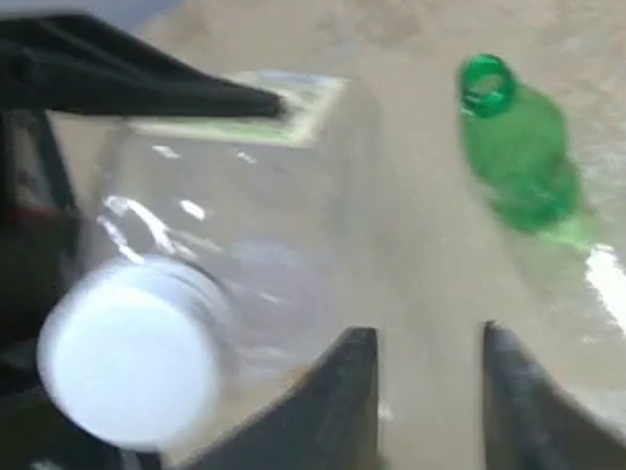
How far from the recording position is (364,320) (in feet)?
1.857

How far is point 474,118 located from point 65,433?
10.07 inches

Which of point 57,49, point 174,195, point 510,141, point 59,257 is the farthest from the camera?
point 510,141

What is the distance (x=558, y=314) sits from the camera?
507mm

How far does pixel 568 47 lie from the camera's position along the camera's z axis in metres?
0.574

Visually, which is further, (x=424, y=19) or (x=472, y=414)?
(x=424, y=19)

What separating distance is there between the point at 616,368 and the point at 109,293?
1.240 ft

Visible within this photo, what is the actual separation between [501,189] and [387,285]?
5.15 inches

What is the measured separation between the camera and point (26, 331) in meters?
0.298

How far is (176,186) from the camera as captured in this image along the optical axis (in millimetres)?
232

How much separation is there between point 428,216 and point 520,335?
0.111m

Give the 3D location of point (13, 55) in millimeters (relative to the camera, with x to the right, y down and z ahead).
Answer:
(-78, -47, 230)

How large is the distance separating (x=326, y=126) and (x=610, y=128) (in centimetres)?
35.2

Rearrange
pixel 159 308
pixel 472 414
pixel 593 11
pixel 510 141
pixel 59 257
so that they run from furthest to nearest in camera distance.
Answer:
pixel 593 11 > pixel 472 414 > pixel 510 141 > pixel 59 257 > pixel 159 308

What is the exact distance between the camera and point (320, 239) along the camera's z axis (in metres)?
0.230

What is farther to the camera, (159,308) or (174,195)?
(174,195)

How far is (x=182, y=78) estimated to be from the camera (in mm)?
276

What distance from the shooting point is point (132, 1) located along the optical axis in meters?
0.789

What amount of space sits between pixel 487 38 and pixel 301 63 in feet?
0.510

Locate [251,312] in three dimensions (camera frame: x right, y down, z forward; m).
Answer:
(-0.016, 0.020, 0.221)

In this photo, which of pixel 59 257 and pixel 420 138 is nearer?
pixel 59 257

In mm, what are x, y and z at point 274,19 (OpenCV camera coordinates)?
(-31, -181, 707)

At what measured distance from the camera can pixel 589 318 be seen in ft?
1.630
